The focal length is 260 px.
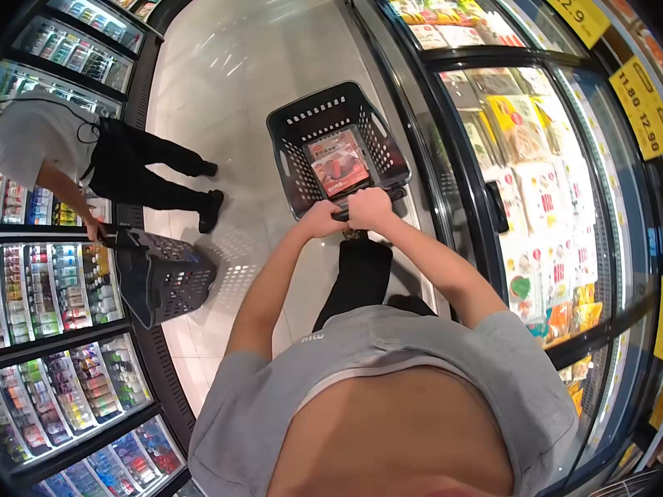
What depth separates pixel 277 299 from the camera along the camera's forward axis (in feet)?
1.36

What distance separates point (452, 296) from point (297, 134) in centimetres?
98.6

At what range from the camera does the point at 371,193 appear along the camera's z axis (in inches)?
19.56

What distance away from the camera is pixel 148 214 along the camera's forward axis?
147.6 centimetres

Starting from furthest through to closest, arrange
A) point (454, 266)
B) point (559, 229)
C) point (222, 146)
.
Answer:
point (222, 146), point (559, 229), point (454, 266)

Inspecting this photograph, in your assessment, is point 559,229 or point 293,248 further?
point 559,229

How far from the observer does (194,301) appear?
4.317 ft

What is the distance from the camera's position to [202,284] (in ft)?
4.23

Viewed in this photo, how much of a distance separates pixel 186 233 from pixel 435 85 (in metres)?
1.60

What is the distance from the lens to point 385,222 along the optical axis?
470 millimetres

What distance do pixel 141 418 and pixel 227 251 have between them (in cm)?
131.0

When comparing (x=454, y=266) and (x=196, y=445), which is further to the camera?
(x=454, y=266)

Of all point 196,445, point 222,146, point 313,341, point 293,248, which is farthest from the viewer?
point 222,146

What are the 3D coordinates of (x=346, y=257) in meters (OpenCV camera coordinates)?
(0.064, 0.038, 1.070)

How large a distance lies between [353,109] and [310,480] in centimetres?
119.8

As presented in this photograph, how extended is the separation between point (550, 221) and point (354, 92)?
0.84 metres

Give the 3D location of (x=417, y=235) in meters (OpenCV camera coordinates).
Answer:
(0.148, -0.023, 0.420)

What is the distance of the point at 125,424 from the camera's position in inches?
34.79

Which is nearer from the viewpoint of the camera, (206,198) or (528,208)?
(528,208)

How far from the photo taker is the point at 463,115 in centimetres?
84.5

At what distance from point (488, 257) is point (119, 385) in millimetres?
2103

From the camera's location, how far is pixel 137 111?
1321mm

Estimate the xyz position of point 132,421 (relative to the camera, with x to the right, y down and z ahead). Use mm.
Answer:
(-1270, 1079, 939)
